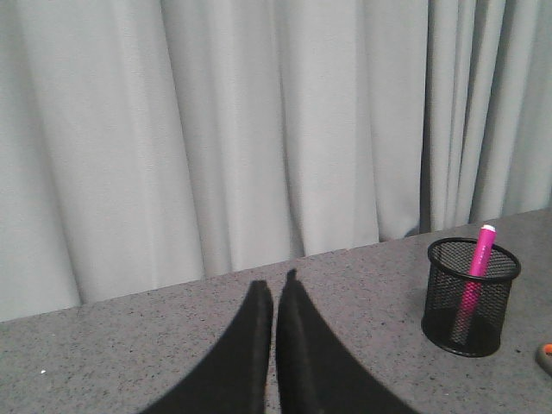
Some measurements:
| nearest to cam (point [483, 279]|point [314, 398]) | point [314, 398] |
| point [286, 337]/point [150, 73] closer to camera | point [286, 337] |
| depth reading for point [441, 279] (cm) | 43.6 |
